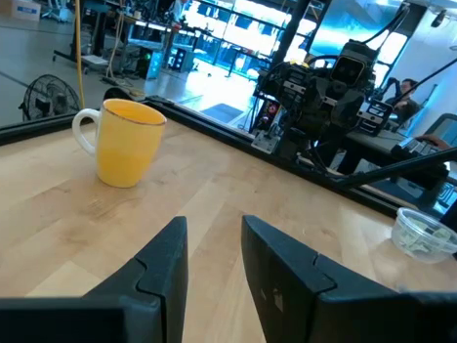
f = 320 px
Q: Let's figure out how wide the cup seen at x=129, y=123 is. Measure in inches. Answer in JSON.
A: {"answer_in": 4.7}
